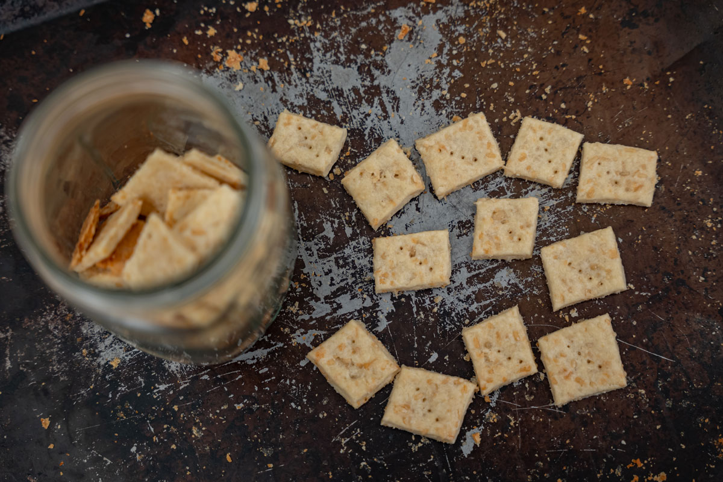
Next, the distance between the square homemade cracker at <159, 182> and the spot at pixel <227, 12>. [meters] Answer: 0.110
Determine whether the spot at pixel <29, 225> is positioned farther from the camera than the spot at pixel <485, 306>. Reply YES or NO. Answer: NO
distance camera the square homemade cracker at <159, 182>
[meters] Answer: 0.228
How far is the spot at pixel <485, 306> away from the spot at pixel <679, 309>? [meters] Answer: 0.084
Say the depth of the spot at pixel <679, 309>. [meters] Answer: 0.289
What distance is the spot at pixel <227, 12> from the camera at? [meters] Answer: 0.300
